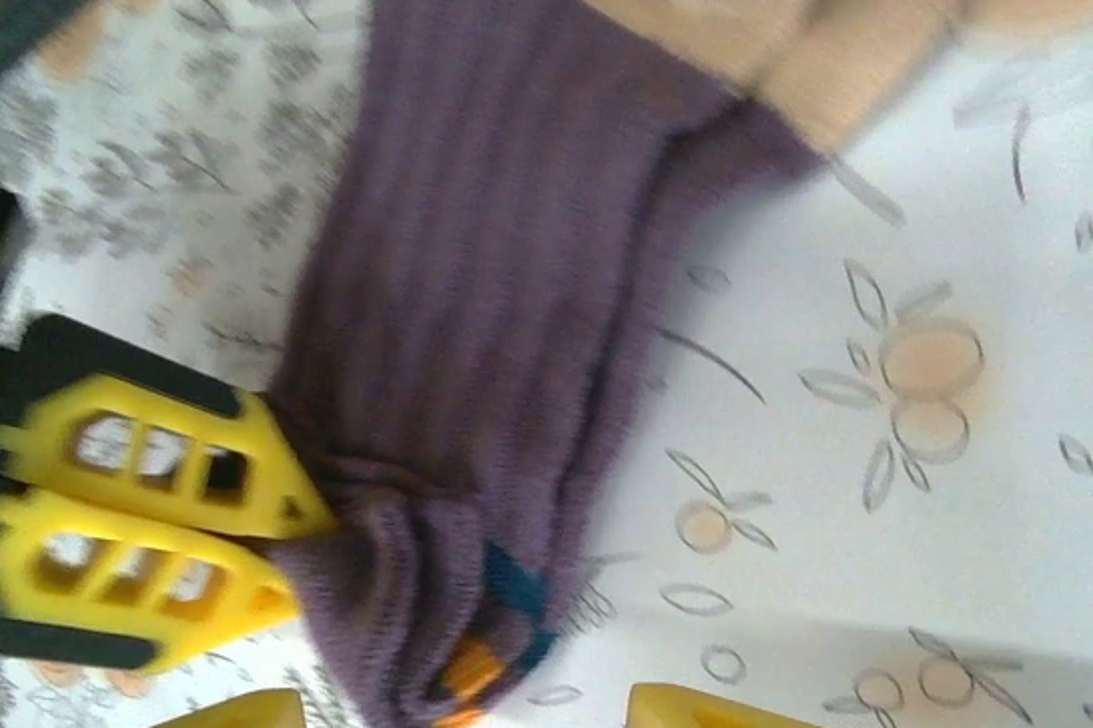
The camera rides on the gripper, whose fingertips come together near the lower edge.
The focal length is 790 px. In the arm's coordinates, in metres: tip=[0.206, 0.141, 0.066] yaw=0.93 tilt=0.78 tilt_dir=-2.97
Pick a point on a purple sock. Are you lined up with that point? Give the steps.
Purple sock: at (538, 155)
Spot straight below the gripper: (645, 642)
Gap right in the image ≈ -0.012 m
Gap up in the image ≈ 0.086 m
Image right, in the arm's axes = (cos(yaw), sin(yaw)) = (cos(0.93), sin(0.93)) = (0.598, 0.802)
Image up, in the arm's axes = (-sin(yaw), cos(yaw)) = (-0.802, 0.598)
Move = gap right × image right + gap up × image up = -0.012 × (0.598, 0.802) + 0.086 × (-0.802, 0.598) = (-0.076, 0.042) m
Goal = tip + move = (0.206, 0.141) + (-0.076, 0.042) = (0.130, 0.183) m
Length of the move = √((-0.076)² + 0.042²) = 0.087 m
Lined up (within 0.02 m)? 0.087 ≥ 0.02, so no
